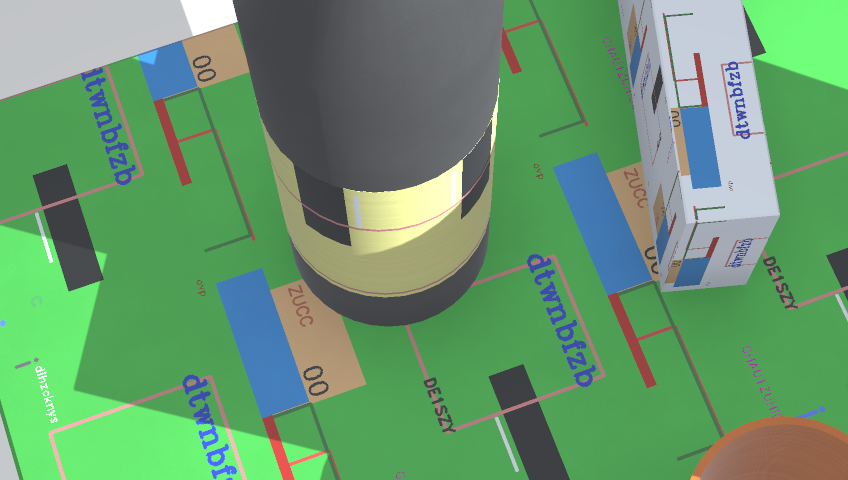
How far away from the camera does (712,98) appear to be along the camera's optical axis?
2.282ft

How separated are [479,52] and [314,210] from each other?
0.124 meters

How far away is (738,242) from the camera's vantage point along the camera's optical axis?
70.4 centimetres

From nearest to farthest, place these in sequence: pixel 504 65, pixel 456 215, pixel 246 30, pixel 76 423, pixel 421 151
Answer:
pixel 246 30 → pixel 421 151 → pixel 456 215 → pixel 76 423 → pixel 504 65

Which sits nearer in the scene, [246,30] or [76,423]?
[246,30]

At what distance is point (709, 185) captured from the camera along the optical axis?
0.682 m

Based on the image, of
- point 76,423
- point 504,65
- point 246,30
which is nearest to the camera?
point 246,30

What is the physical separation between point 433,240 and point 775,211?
135 mm

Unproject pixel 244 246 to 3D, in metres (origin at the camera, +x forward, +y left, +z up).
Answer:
(0.766, 0.080, -0.003)

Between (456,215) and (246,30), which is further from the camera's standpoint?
(456,215)

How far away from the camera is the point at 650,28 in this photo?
28.36 inches

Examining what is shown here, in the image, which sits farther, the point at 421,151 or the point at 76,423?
the point at 76,423

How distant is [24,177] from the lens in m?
0.779

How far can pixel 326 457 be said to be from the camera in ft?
2.403

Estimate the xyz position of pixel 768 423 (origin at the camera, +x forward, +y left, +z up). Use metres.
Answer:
(0.623, -0.124, -0.066)

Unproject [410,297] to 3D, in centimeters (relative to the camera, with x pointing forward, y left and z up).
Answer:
(71.9, 0.6, -2.4)

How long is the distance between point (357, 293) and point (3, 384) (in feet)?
0.530

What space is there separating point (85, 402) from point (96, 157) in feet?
0.375

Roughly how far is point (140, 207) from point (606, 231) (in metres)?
0.208

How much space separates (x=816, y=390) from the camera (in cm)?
74.0

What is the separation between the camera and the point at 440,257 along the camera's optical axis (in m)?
0.688

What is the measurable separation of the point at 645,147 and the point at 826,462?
18.1cm

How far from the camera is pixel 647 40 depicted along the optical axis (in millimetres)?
731
